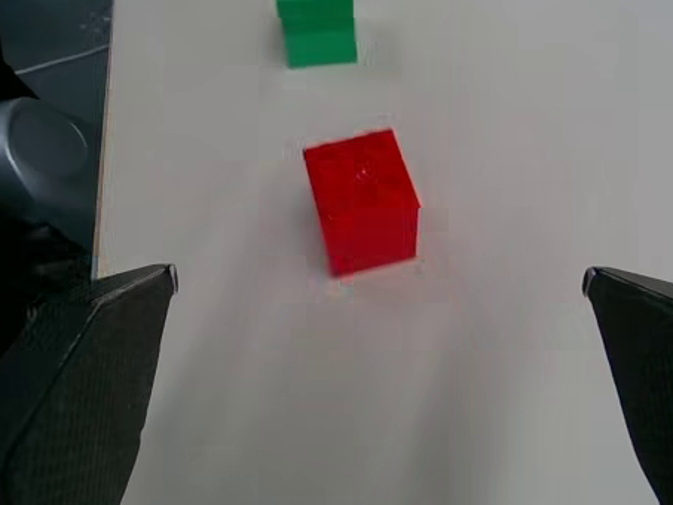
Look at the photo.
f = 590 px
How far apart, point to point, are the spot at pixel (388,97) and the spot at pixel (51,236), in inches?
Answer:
approximately 10.6 inches
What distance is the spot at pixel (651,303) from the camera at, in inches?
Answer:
approximately 3.2 inches
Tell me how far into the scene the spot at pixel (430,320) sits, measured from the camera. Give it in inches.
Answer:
approximately 7.6 inches
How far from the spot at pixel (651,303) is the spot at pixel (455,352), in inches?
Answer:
approximately 4.3 inches
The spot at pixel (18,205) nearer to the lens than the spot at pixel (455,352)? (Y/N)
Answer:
N
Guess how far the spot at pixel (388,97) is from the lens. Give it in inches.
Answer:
approximately 9.6 inches
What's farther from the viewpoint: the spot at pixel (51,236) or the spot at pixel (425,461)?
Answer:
the spot at pixel (51,236)
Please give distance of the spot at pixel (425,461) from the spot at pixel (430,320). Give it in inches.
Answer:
approximately 1.7 inches
